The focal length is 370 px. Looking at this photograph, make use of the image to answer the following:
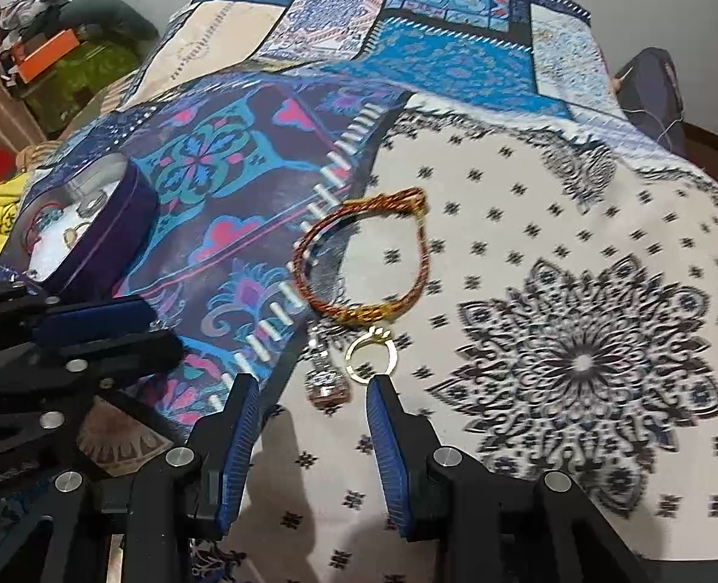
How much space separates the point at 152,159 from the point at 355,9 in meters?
0.460

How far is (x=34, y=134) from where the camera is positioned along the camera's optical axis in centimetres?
117.4

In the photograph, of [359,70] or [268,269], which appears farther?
[359,70]

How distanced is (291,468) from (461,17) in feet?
1.974

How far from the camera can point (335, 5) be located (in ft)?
1.602

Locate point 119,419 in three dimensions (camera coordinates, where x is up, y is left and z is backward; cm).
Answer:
(-5.5, 9.9, -12.7)

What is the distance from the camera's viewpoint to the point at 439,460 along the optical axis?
0.077m

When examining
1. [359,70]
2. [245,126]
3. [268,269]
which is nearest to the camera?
[268,269]

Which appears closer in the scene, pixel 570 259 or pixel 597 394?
pixel 597 394

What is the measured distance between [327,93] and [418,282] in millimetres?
151

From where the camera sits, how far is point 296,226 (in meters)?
0.173

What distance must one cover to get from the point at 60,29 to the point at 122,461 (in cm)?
173.2

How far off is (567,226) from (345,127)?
0.128 meters

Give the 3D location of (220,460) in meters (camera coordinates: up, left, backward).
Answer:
(-0.038, 0.030, -0.074)

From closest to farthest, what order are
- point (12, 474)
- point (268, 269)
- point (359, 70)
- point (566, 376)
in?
point (12, 474) → point (566, 376) → point (268, 269) → point (359, 70)

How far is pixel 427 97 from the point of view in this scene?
0.739 feet

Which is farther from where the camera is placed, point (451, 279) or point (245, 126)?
point (245, 126)

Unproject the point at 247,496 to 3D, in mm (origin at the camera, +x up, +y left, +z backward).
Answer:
(-71, 36, -112)

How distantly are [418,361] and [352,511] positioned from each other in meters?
0.060

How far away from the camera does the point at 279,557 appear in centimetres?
10.1

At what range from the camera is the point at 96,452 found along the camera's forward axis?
0.383 feet

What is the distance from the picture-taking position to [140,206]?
178 mm

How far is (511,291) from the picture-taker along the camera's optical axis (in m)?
0.147
